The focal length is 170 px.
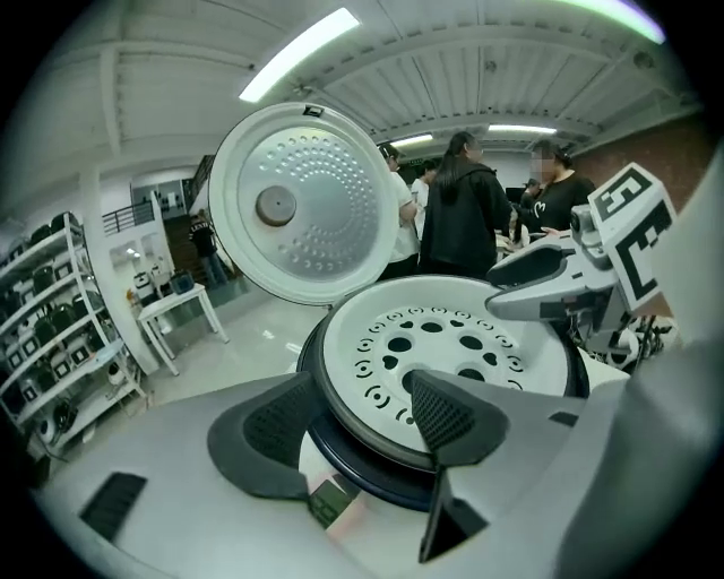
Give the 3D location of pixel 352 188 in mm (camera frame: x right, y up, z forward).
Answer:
(-16, 146, 227)

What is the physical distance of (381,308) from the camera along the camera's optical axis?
213 mm

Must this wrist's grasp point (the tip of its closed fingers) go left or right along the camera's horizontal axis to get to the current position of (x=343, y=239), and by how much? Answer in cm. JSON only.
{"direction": "left", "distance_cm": 3.6}

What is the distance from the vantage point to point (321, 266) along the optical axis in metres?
0.212

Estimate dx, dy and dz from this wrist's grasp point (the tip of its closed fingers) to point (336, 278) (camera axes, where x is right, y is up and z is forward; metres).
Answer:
(-0.044, 0.066, 0.117)

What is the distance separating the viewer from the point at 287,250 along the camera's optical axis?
18.0cm

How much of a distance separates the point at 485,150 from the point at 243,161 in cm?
494.3

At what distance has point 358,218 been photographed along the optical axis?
0.799 ft

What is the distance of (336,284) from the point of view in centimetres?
22.4

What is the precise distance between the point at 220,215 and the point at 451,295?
0.926 ft

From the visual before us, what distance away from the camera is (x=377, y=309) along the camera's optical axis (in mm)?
209

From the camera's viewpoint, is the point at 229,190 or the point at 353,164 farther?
the point at 353,164

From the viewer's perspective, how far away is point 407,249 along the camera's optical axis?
115.1 cm

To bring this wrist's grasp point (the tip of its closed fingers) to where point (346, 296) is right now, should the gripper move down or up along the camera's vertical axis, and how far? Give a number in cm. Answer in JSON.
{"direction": "up", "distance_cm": 4.3}

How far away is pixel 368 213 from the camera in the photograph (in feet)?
0.838

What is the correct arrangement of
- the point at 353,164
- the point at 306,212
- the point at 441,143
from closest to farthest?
the point at 306,212, the point at 353,164, the point at 441,143

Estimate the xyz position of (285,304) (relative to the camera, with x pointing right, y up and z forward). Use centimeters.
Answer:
(-121.4, -25.9, 252.8)

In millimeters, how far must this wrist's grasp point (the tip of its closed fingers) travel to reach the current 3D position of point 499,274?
191

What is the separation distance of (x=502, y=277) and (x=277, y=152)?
30.7 centimetres

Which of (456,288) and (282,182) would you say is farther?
(456,288)

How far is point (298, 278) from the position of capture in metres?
0.188

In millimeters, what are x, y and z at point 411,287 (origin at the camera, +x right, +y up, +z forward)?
(66, 1, 229)

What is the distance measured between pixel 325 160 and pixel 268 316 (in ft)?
8.343

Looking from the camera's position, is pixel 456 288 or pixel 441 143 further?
pixel 441 143

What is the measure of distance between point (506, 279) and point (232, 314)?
10.446 feet

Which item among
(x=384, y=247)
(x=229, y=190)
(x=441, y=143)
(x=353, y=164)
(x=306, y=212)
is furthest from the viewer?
(x=441, y=143)

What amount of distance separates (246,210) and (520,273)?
31.8 centimetres
